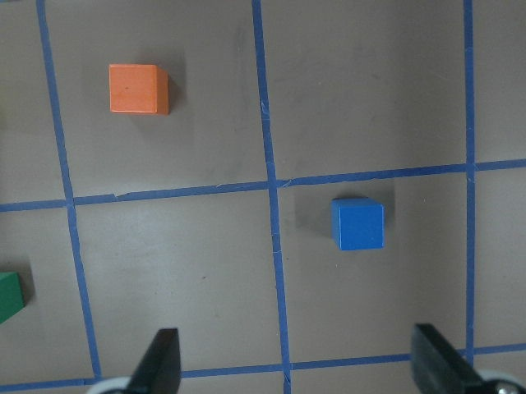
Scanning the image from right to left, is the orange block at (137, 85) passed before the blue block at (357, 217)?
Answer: no
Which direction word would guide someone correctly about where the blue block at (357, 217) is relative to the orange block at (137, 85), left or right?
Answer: right
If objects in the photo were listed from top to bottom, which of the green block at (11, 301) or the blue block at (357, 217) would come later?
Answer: the green block
